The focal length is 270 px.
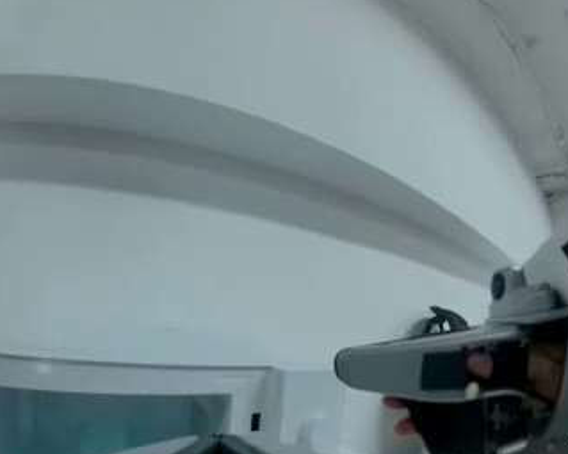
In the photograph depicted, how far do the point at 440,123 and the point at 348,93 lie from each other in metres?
0.632

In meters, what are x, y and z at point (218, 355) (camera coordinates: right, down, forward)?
(-0.134, 0.269, 0.508)

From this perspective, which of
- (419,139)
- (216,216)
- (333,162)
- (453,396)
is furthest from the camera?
(419,139)

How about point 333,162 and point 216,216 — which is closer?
point 216,216

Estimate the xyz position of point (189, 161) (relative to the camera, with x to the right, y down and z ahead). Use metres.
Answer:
(-0.215, -0.163, 0.622)

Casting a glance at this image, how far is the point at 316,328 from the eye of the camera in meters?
0.674

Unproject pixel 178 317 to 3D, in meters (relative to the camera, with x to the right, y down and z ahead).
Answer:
(-0.211, 0.179, 0.491)

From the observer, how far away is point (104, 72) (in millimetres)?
412

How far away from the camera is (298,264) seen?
27.60 inches

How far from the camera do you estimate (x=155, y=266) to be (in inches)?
19.67

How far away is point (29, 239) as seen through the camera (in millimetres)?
376

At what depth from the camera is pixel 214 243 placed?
0.590 metres

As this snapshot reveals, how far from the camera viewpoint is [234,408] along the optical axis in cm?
24.2

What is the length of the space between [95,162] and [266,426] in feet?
1.940

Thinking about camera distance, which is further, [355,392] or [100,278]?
[355,392]

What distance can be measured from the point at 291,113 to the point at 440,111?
3.216 ft

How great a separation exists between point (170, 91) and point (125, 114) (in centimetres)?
12.0

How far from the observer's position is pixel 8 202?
0.372 meters

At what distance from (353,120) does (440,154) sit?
51.5 centimetres

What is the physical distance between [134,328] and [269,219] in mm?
415

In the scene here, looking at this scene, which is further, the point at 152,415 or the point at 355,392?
the point at 355,392

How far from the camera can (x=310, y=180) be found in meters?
0.812

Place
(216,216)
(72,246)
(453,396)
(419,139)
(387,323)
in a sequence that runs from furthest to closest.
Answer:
(419,139) > (387,323) > (216,216) > (72,246) > (453,396)
